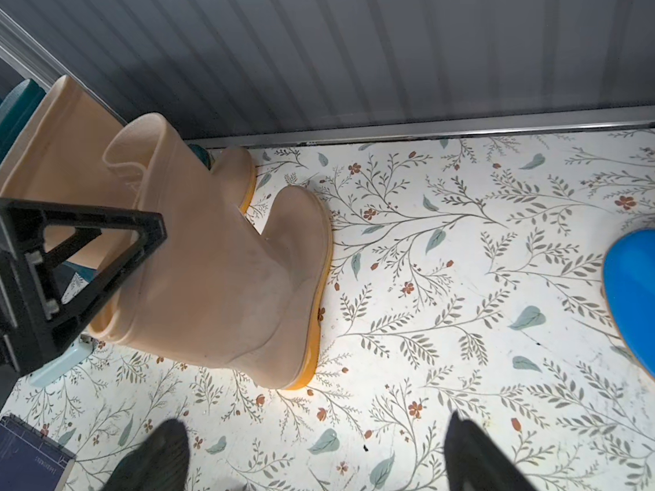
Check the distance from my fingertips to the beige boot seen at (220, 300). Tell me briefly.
The beige boot seen at (220, 300) is 22.5cm away.

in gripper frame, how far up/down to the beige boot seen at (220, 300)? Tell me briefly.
It's 10.1cm down.

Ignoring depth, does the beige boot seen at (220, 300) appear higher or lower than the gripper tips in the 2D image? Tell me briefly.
The beige boot seen at (220, 300) is higher in the 2D image.

